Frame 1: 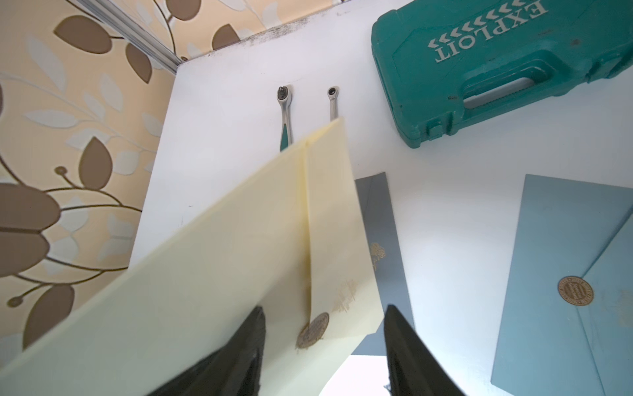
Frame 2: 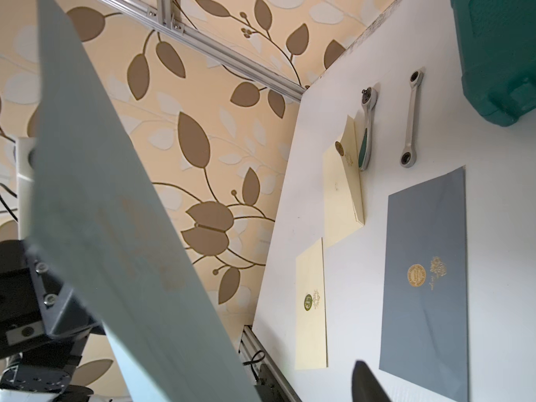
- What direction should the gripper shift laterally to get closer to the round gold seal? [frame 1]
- Right.
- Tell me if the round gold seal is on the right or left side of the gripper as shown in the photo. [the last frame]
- Right.
